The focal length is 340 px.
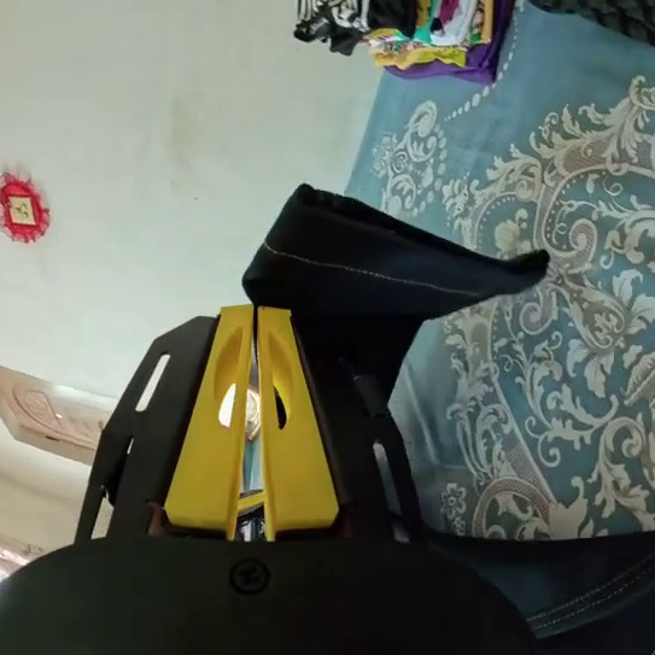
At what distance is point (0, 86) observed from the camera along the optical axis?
16.88 inches

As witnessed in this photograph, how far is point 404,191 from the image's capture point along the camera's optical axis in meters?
0.473

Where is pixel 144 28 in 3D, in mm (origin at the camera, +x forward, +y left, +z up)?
(458, 342, 629)

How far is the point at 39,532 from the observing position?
6.068 feet

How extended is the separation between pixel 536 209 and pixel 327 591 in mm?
282

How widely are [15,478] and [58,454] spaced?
1174 millimetres

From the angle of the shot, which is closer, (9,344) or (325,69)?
(325,69)

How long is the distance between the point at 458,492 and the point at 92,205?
97.0 centimetres

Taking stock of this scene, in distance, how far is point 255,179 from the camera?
2.394 ft

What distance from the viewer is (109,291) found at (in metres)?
0.897

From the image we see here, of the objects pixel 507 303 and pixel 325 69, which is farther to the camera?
pixel 325 69

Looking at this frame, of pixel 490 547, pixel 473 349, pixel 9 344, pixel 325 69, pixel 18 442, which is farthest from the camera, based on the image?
pixel 18 442

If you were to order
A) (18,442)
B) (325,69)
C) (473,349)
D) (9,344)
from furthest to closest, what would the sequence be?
(18,442), (9,344), (325,69), (473,349)

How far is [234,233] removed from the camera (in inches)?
32.18

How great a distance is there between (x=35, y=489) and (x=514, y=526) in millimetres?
3538

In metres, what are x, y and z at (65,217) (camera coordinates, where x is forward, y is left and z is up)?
(0.711, 0.711, 0.309)

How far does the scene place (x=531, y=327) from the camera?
0.230 metres

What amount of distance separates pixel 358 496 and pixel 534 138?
0.302m

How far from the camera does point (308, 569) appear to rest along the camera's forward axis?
0.047 m

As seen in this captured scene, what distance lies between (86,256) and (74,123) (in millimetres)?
395

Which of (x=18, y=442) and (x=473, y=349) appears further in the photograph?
(x=18, y=442)

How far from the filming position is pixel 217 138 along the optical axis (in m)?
0.654

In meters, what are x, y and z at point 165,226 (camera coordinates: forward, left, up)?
(0.779, 0.412, 0.266)
